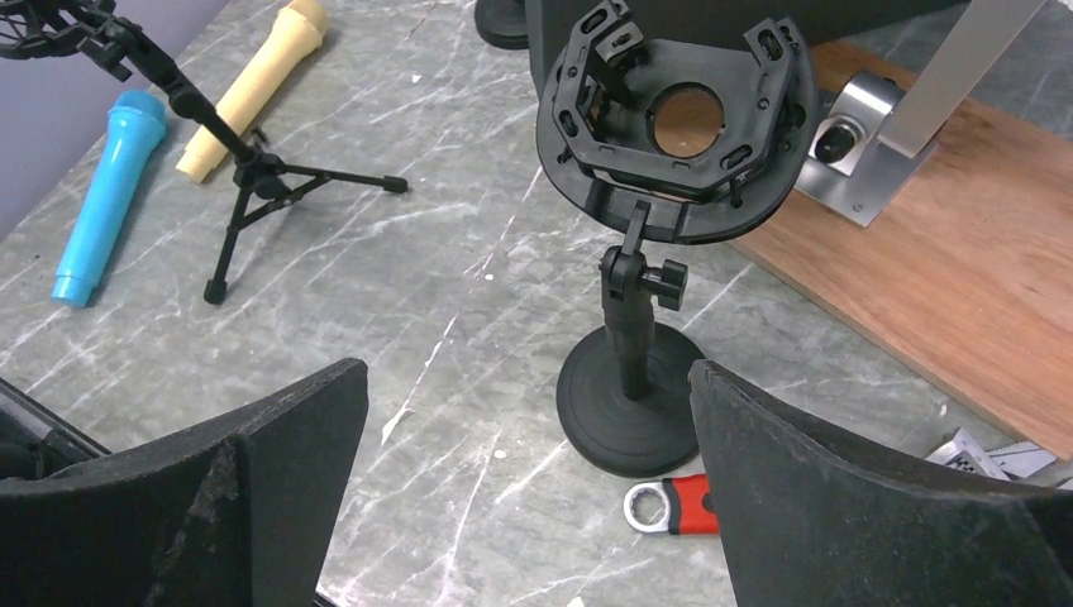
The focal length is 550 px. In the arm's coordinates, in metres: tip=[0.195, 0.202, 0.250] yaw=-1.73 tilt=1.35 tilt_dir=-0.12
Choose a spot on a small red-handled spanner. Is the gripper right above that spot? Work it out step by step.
Small red-handled spanner: pixel (687, 519)
Where the gripper would land: (607, 494)
Gap right in the image ≈ 0.049 m
Gap up in the image ≈ -0.017 m
Image right, in the arm's axes = (cos(yaw), sin(yaw)) = (cos(-1.73), sin(-1.73)) = (-0.159, -0.987)
Image up, in the arm's axes = (-sin(yaw), cos(yaw)) = (0.987, -0.159)
Move = gap right × image right + gap up × image up = 0.049 × (-0.159, -0.987) + (-0.017) × (0.987, -0.159) = (-0.025, -0.046) m
Target = tip + move = (0.195, 0.202) + (-0.025, -0.046) = (0.170, 0.156) m
Length of the move = √((-0.025)² + (-0.046)²) = 0.052 m
Lined up (within 0.02 m)? 0.052 ≥ 0.02, so no
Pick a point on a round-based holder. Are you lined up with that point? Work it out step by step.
Round-based holder: pixel (695, 199)
Where the gripper would land: (607, 494)
Gap right in the image ≈ 0.056 m
Gap up in the image ≈ 0.075 m
Image right, in the arm's axes = (cos(yaw), sin(yaw)) = (cos(-1.73), sin(-1.73)) = (-0.159, -0.987)
Image up, in the arm's axes = (-sin(yaw), cos(yaw)) = (0.987, -0.159)
Move = gap right × image right + gap up × image up = 0.056 × (-0.159, -0.987) + 0.075 × (0.987, -0.159) = (0.065, -0.067) m
Target = tip + move = (0.195, 0.202) + (0.065, -0.067) = (0.260, 0.135) m
Length of the move = √(0.065² + (-0.067)²) = 0.093 m
Lined up (within 0.02 m)? 0.093 ≥ 0.02, so no
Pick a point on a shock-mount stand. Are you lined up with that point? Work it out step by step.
Shock-mount stand: pixel (117, 43)
Where the gripper would land: (607, 494)
Gap right in the image ≈ -0.278 m
Gap up in the image ≈ 0.249 m
Image right, in the arm's axes = (cos(yaw), sin(yaw)) = (cos(-1.73), sin(-1.73)) = (-0.159, -0.987)
Image up, in the arm's axes = (-sin(yaw), cos(yaw)) = (0.987, -0.159)
Move = gap right × image right + gap up × image up = -0.278 × (-0.159, -0.987) + 0.249 × (0.987, -0.159) = (0.290, 0.235) m
Target = tip + move = (0.195, 0.202) + (0.290, 0.235) = (0.485, 0.437) m
Length of the move = √(0.290² + 0.235²) = 0.373 m
Lined up (within 0.02 m)? 0.373 ≥ 0.02, so no
